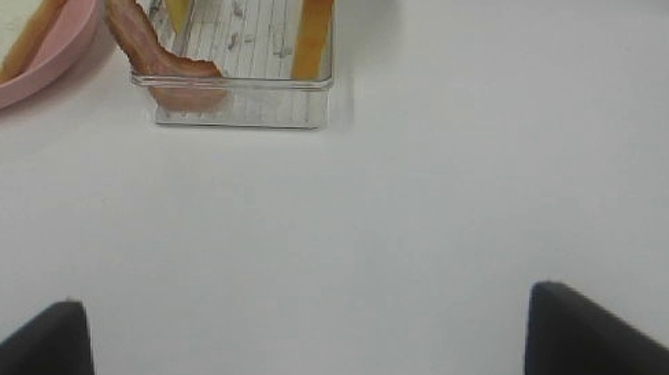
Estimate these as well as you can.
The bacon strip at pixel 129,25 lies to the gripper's left.
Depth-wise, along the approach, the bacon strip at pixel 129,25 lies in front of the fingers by 33.8 cm.
